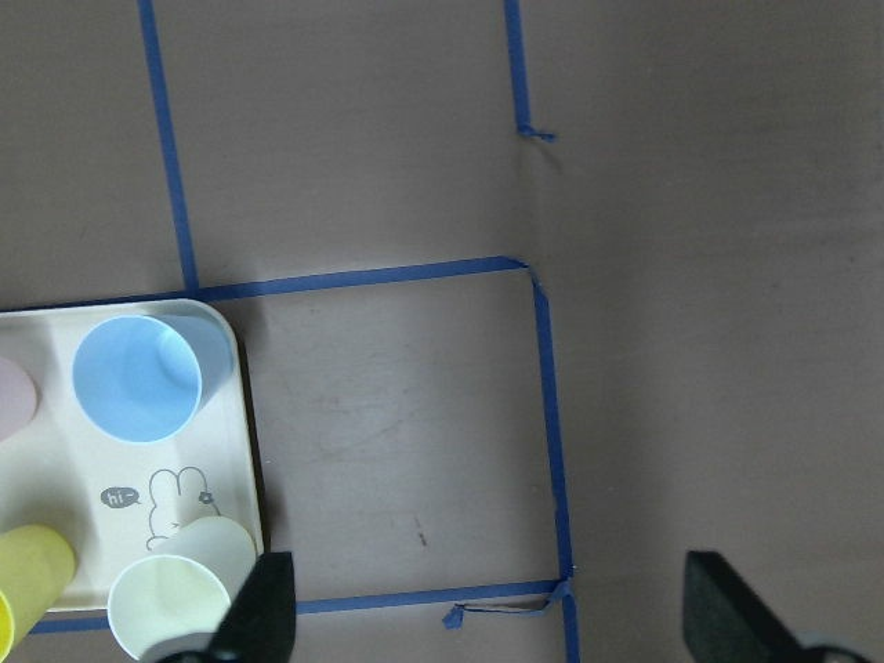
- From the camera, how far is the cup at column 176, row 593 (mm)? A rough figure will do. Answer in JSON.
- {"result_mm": 451}
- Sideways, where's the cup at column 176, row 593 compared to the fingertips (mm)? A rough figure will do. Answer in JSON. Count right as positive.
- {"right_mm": -204}
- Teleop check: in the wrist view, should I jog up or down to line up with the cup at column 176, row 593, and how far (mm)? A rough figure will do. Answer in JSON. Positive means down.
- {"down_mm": 157}
